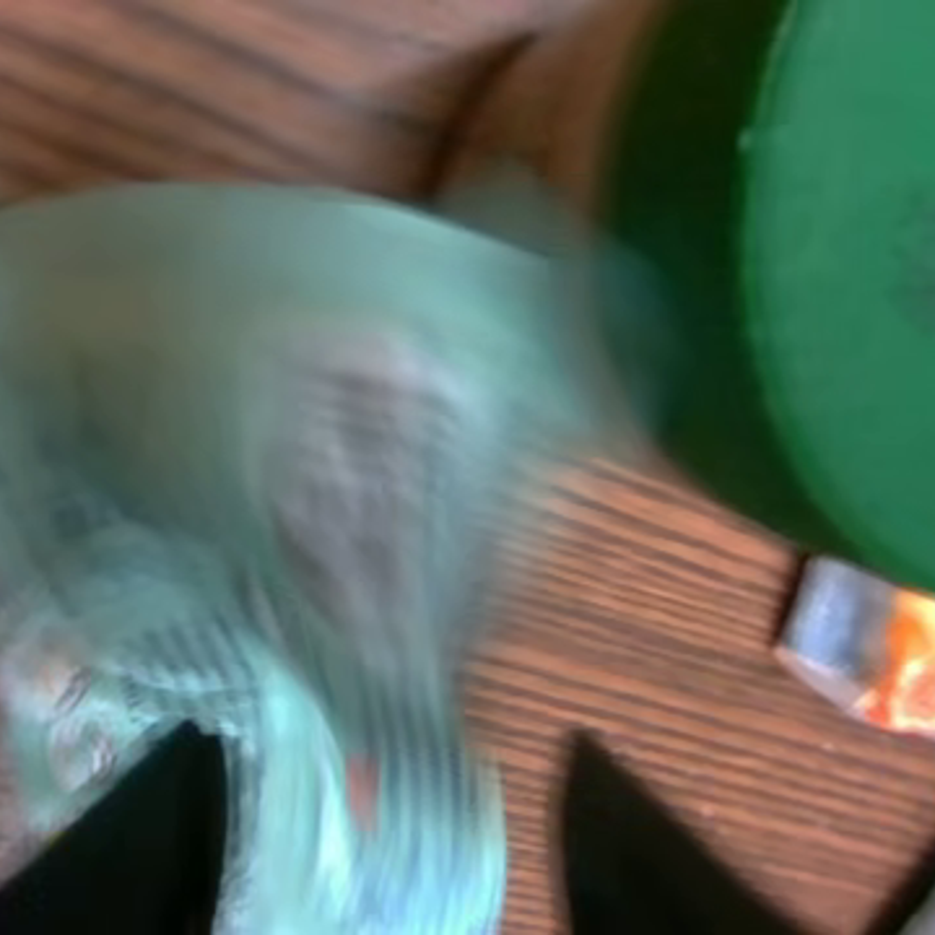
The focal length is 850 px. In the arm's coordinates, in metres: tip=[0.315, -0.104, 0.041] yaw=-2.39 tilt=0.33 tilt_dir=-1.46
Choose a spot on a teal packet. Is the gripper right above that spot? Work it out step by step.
Teal packet: at (201, 406)
Spot straight below the gripper: (328, 632)
Error right in the image ~ -0.019 m
Error up in the image ~ 0.037 m
Image right, in the arm's axes = (cos(yaw), sin(yaw)) = (cos(-2.39), sin(-2.39)) = (-0.731, -0.683)
Image up, in the arm's axes = (-sin(yaw), cos(yaw)) = (0.683, -0.731)
Move = error right * image right + error up * image up = -0.019 * (-0.731, -0.683) + 0.037 * (0.683, -0.731) = (0.039, -0.014) m
New position = tip + move = (0.315, -0.104) + (0.039, -0.014) = (0.354, -0.118) m
Length of the move = sqrt(0.039**2 + (-0.014)**2) = 0.041 m
Lined up (within 0.02 m)? 0.041 >= 0.02, so no
